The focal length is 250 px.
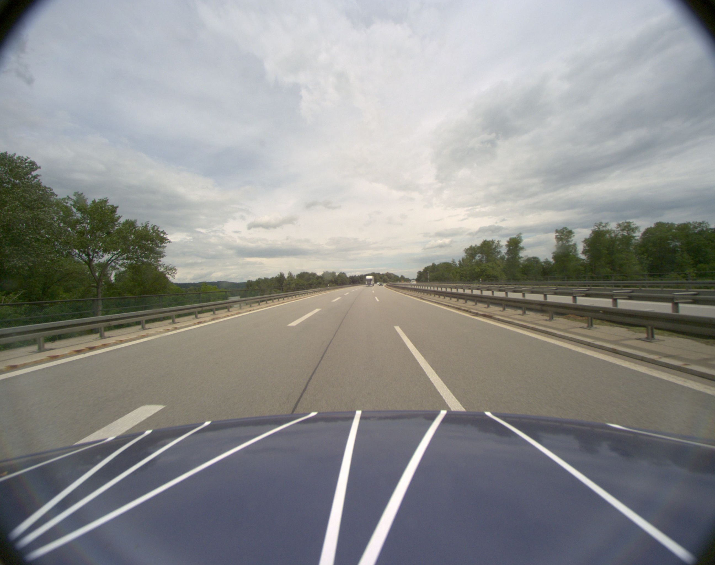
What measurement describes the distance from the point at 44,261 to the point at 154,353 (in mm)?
40150

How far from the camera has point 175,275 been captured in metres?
57.3

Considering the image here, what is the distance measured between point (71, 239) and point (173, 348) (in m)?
53.5

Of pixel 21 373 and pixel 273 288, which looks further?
pixel 273 288

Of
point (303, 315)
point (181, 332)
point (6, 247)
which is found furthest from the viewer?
point (6, 247)

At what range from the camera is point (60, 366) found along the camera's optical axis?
5.33 m

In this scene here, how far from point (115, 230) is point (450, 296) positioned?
192 ft

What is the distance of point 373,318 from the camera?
450 inches

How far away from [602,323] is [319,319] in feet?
30.3

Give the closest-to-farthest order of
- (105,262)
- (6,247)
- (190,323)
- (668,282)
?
(190,323)
(668,282)
(6,247)
(105,262)

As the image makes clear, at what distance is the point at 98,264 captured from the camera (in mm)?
44061

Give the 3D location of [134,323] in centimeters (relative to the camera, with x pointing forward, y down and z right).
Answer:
(779, 118, -696)

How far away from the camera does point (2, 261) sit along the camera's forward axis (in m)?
28.7

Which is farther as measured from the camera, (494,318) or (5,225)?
(5,225)

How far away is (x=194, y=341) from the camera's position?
7441 millimetres

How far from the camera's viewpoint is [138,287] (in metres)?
54.9

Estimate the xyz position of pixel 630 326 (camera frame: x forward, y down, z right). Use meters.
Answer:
(5.11, 0.84, 5.52)

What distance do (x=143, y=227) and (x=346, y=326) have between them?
178 feet

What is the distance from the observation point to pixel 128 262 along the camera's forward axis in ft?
156

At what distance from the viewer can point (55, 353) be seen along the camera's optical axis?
6158mm

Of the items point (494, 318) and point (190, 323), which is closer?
point (494, 318)

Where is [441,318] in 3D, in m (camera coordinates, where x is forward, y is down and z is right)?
(11.02, 1.45, 3.62)

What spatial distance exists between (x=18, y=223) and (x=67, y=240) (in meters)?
15.0
